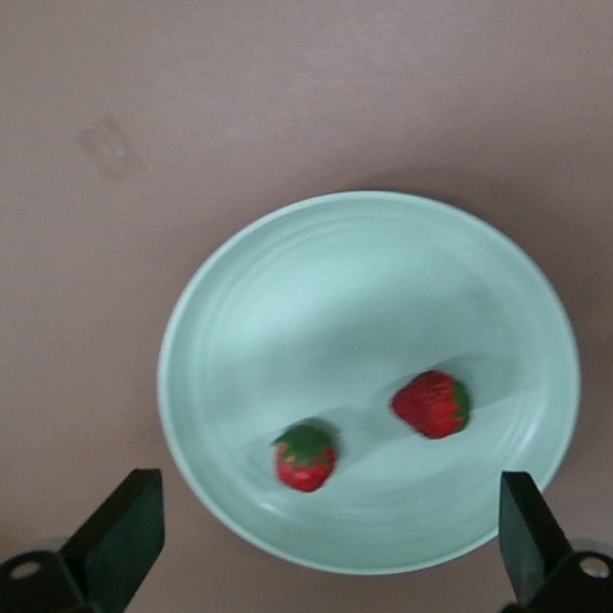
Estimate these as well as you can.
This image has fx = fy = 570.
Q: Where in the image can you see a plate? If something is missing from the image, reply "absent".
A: (334, 297)
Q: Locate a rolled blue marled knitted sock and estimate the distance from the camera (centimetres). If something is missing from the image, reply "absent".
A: absent
